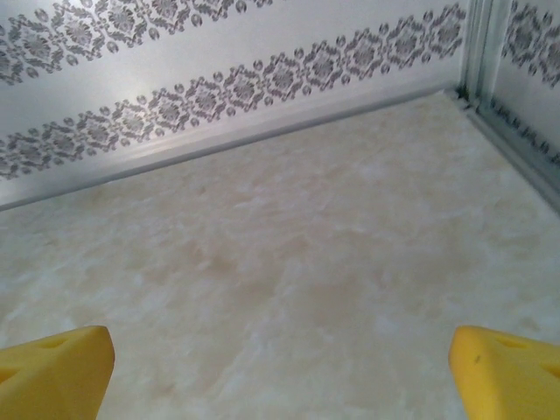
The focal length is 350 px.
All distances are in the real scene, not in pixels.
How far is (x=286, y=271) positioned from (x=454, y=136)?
0.28m

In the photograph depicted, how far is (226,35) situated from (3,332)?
45.1 centimetres

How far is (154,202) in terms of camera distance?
0.49m

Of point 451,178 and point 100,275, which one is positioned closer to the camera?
point 451,178

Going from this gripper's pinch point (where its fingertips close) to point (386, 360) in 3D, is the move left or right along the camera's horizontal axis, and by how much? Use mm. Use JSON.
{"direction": "right", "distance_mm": 84}

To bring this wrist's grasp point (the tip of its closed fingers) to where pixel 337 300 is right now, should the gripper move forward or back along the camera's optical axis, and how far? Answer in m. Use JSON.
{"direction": "forward", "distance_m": 0.226}

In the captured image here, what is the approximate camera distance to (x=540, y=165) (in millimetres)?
386

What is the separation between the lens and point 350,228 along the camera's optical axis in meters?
0.37

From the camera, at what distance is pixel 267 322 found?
1.053ft

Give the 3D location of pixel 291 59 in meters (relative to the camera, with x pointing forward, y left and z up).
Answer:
(0.482, -0.016, 0.217)

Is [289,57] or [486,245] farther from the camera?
[289,57]

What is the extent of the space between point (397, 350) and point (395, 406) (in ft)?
0.14

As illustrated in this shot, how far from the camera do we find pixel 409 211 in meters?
0.37

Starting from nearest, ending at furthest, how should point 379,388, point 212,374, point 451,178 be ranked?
point 379,388, point 212,374, point 451,178

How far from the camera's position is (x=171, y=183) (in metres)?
0.51

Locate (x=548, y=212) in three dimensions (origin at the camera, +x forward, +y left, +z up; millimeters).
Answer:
(328, -258, 1)

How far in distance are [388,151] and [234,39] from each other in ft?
0.83

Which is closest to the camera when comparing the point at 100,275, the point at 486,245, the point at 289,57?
the point at 486,245

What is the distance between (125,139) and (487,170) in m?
0.51

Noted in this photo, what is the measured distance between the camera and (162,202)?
48.5 centimetres

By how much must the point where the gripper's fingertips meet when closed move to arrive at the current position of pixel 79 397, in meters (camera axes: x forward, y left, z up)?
(-0.014, 0.048, -0.008)

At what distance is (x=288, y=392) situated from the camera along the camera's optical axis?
27.5cm

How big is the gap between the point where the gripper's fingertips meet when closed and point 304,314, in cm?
23.2

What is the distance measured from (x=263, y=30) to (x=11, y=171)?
0.47 meters

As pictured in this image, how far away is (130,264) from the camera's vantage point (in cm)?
41.6

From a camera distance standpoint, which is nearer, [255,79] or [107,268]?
[107,268]

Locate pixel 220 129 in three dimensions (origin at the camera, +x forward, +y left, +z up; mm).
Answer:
(545, 94, 134)
